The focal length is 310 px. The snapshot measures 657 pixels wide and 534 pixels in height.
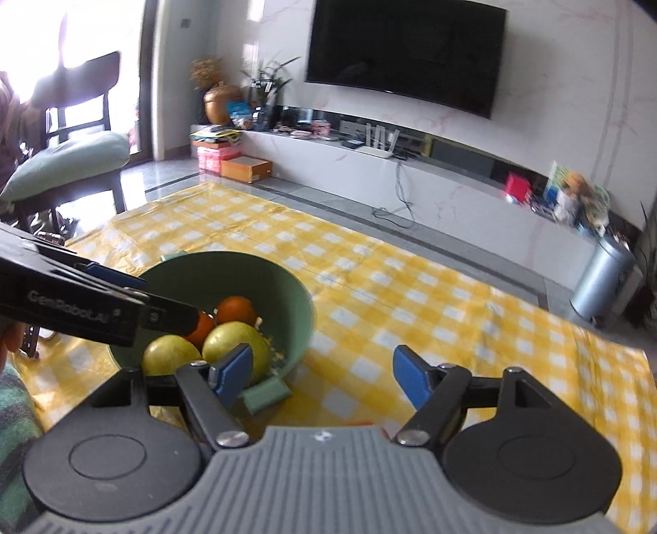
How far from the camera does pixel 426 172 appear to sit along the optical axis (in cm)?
152.9

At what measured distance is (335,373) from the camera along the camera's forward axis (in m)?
0.317

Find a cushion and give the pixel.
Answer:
[70, 160]

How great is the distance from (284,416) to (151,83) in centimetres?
283.8

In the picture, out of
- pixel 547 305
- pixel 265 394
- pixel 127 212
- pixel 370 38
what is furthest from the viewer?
pixel 370 38

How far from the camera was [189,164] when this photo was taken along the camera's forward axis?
2.229m

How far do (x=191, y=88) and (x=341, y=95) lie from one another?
4.723ft

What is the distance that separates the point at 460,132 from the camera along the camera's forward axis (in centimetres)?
152.3

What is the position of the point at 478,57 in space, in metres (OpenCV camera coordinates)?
(0.816, -1.162, 1.169)

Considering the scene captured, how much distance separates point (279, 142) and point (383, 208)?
83.1 cm

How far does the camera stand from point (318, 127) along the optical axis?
196.5cm

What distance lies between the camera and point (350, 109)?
1.802 metres

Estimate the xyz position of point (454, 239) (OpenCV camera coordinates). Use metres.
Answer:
(0.715, -0.202, 1.575)

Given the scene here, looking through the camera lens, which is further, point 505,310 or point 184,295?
point 505,310

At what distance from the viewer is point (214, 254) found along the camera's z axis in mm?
334

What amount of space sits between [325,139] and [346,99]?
0.314 metres

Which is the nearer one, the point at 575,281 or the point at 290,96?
the point at 575,281

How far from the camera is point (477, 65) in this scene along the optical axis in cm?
119.8

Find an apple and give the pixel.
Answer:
(230, 343)
